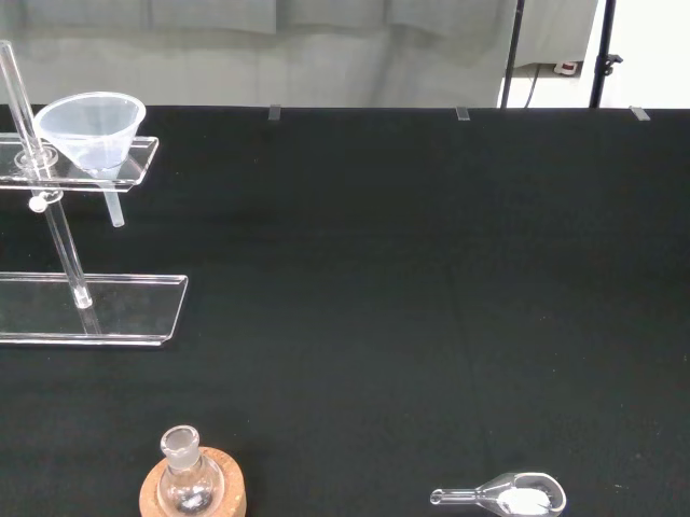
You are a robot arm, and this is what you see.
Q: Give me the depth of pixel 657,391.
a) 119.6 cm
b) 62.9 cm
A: b
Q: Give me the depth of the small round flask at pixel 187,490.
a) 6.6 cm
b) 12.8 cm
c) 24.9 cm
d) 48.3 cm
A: d
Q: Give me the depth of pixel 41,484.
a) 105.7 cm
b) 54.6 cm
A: b
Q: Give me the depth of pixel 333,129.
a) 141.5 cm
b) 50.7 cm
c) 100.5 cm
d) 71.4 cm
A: c
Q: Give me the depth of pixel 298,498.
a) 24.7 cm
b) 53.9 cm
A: b
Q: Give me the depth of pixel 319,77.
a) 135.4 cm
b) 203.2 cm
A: a
